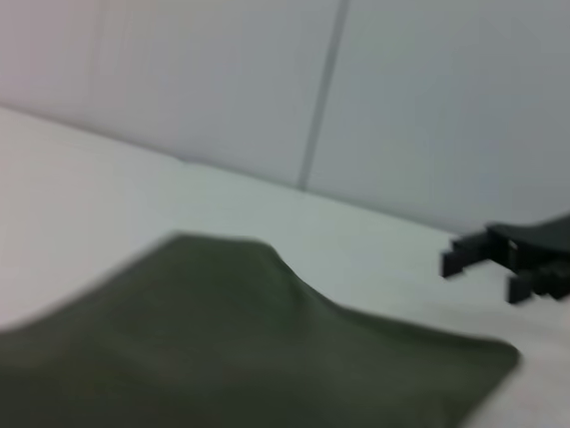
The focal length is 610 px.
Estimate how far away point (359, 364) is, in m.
0.413
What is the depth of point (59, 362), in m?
0.357
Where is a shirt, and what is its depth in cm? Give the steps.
Pixel: (227, 347)
Opposite edges: (0, 331), (442, 331)
Size in the image = 442 - 0 = 442 px
Real size ≈ 31.8 cm
Distance = focal length * real size / size in the image = 610 * 31.8 / 442 = 43.9 cm
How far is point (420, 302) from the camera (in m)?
0.550
